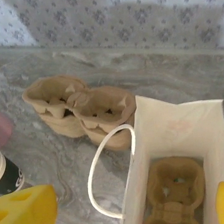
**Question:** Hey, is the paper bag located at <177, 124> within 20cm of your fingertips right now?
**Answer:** no

